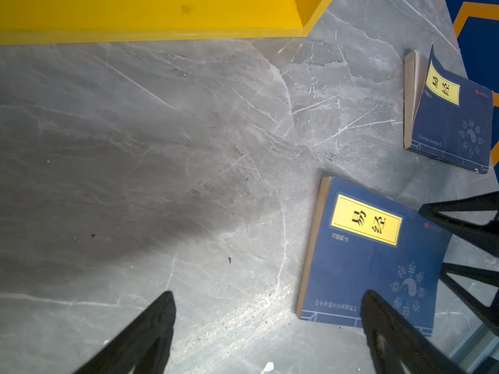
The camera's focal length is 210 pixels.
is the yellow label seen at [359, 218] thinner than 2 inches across yes
